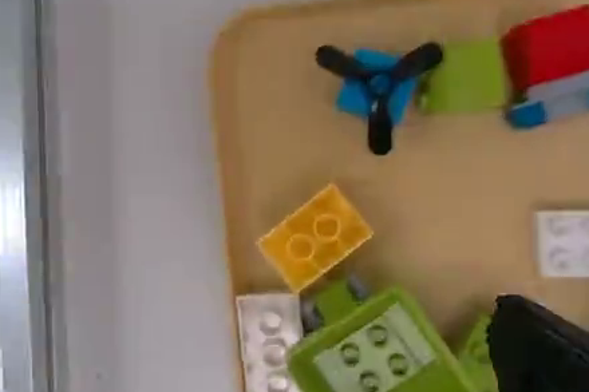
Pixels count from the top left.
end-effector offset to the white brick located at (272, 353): 1.8 cm right / 14.7 cm down / 12.3 cm forward
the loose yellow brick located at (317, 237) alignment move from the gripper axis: 4.1 cm right / 9.0 cm down
